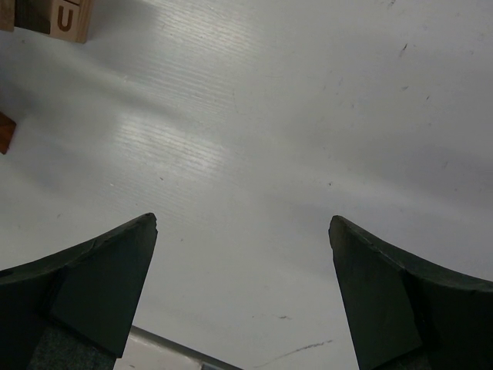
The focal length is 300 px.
Query: After going 34 centimetres forward, am I still short of the reddish-brown block located at 8,125? Return JSON.
Result: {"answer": false}
Query: Where does the reddish-brown block located at 8,125 sit laterally compared with the fingertips? Report lengths in centimeters. Return JSON. Use signs: + is right.
Result: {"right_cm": -24.8}
